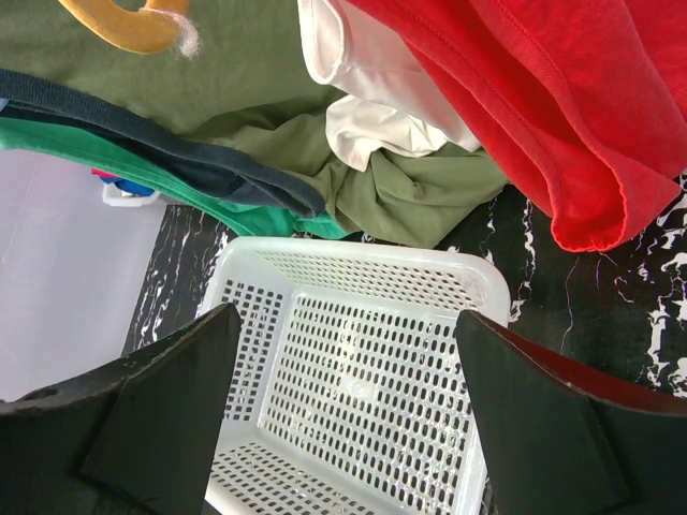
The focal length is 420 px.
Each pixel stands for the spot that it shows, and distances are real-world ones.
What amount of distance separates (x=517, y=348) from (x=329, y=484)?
15.21 inches

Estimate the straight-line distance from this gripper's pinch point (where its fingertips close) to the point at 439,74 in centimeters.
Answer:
12.5

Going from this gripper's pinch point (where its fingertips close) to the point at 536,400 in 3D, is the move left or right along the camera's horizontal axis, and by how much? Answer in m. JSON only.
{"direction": "right", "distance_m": 0.040}

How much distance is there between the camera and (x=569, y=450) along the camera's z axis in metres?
0.073

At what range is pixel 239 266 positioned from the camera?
503 mm

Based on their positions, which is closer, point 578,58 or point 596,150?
point 578,58

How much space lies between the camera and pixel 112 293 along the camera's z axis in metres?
0.836

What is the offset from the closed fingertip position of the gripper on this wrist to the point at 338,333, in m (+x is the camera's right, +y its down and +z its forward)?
(-0.009, 0.063, 0.342)

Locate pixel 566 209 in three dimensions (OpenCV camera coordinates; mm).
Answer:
(132, -32, 252)

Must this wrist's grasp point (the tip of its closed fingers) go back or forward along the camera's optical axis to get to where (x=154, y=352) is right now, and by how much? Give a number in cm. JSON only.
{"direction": "back", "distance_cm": 4.8}

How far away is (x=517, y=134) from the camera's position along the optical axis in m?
0.207

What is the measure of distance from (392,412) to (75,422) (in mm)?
391

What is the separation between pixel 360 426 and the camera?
435 mm

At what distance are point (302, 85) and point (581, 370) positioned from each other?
12.61 inches

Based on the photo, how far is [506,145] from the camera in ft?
0.778

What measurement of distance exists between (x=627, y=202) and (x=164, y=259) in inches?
30.20

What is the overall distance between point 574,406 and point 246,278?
470mm

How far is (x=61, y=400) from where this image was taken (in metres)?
0.070

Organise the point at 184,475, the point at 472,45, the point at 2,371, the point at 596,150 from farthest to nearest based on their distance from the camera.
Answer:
the point at 2,371, the point at 596,150, the point at 472,45, the point at 184,475

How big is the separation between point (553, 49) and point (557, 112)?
43 mm

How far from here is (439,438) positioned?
380 mm

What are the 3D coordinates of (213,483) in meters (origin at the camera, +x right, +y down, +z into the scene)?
(-0.134, 0.220, 0.414)

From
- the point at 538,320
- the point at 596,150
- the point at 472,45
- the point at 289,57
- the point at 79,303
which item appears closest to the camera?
the point at 472,45

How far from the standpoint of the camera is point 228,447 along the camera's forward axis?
484mm

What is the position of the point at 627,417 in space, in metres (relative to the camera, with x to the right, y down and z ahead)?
(0.039, 0.022, 0.058)

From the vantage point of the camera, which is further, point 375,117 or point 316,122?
point 375,117

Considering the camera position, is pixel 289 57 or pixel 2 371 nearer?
pixel 289 57
